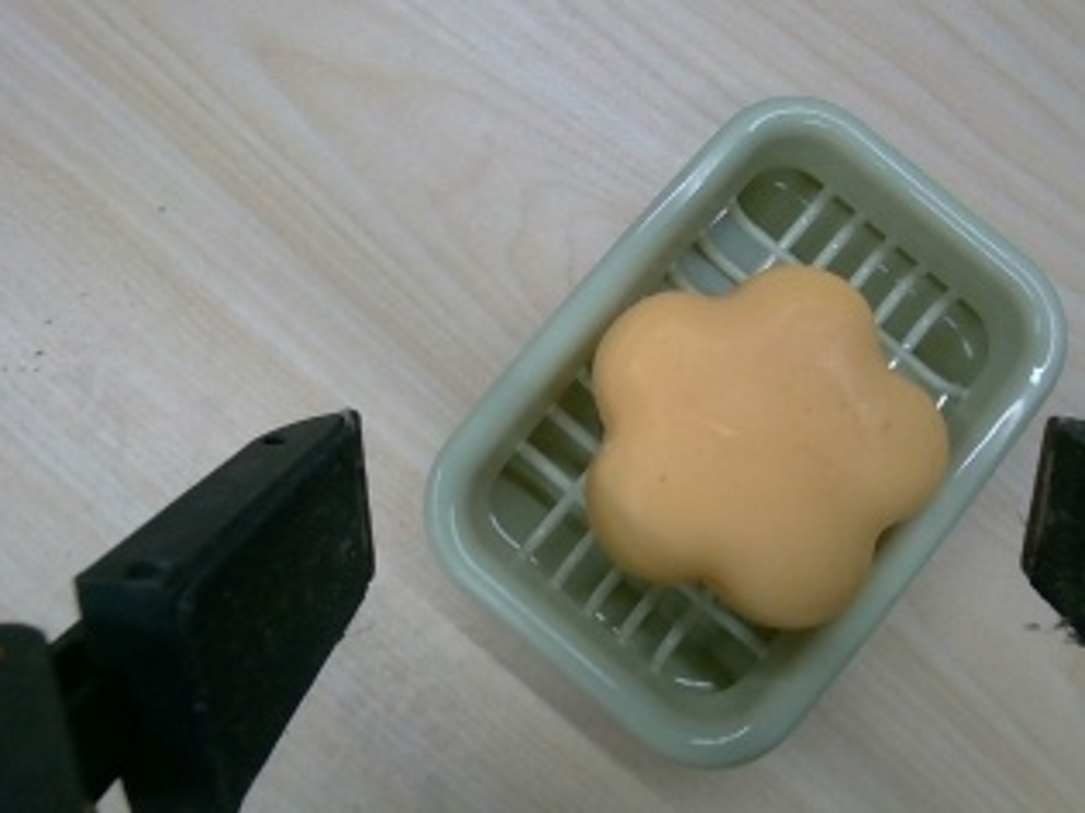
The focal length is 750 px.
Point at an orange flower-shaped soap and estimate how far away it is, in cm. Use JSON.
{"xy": [773, 453], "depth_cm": 12.6}
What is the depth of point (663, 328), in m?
0.129
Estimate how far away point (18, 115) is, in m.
0.177
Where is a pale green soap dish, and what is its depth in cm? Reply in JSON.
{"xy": [797, 191], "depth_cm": 16.7}
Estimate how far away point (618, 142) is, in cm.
18.3
